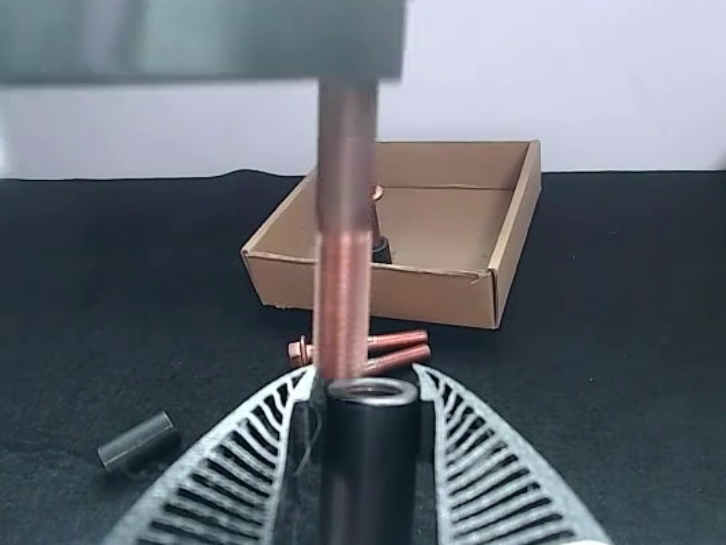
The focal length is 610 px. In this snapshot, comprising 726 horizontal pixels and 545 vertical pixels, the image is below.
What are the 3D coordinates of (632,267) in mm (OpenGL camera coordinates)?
(160, 3, -356)

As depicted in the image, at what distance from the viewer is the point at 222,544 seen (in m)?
0.084

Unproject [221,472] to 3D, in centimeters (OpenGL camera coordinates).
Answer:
(-2.3, -3.2, -10.1)

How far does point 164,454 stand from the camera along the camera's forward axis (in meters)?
0.304

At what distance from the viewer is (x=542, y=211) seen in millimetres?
425

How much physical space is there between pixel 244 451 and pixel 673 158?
1.404 ft

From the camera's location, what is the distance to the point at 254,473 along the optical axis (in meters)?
0.100

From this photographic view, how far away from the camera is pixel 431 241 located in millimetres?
415

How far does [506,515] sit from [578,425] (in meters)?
0.202

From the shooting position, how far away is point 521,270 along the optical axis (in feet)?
1.222

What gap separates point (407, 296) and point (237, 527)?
10.42 inches

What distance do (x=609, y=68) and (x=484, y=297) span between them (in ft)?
0.685

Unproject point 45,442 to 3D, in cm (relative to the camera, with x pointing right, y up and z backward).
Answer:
(-16.3, -8.8, -32.8)

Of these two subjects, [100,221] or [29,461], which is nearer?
[29,461]

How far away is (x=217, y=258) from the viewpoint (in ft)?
1.478

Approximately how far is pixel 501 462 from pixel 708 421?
20.9 centimetres

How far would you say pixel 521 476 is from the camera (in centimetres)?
9.7

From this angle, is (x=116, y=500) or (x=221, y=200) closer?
(x=116, y=500)

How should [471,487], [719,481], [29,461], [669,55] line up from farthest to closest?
[669,55] → [29,461] → [719,481] → [471,487]

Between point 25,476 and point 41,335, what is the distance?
122 millimetres

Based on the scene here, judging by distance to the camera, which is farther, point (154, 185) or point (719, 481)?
point (154, 185)

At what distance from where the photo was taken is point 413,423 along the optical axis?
12.0 centimetres

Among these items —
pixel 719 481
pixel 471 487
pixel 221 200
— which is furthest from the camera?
pixel 221 200
